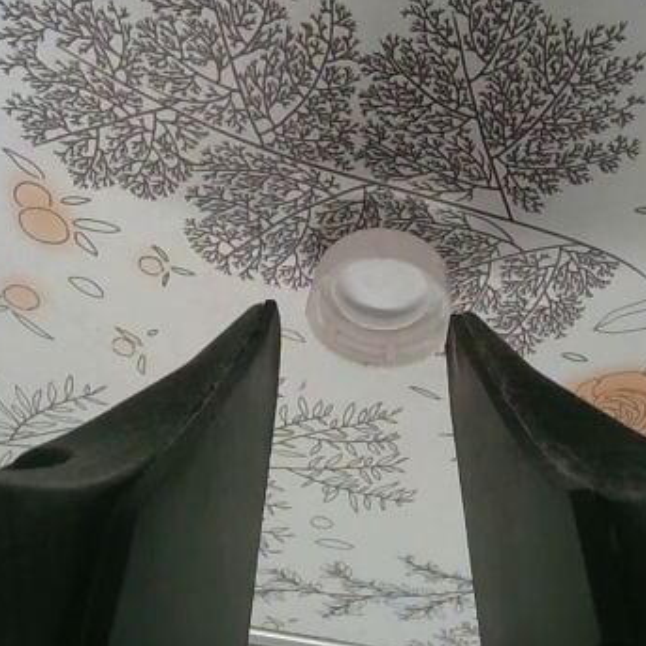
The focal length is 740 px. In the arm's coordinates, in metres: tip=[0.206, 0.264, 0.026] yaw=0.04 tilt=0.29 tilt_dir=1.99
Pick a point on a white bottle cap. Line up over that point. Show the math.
White bottle cap: pixel (377, 307)
Spot straight below the gripper: (364, 311)
Error right in the image ≈ 0.002 m
Error up in the image ≈ 0.000 m
Image right, in the arm's axes = (cos(yaw), sin(yaw)) = (cos(0.04), sin(0.04)) = (0.999, 0.040)
Image up, in the arm's axes = (-sin(yaw), cos(yaw)) = (-0.040, 0.999)
Move = error right × image right + error up × image up = 0.002 × (0.999, 0.040) + 0.000 × (-0.040, 0.999) = (0.002, 0.000) m
Target = tip + move = (0.206, 0.264) + (0.002, 0.000) = (0.208, 0.264) m
Distance to move = √(0.002² + 0.000²) = 0.002 m
Lined up to begin with (within 0.02 m)? 0.002 < 0.02, so yes
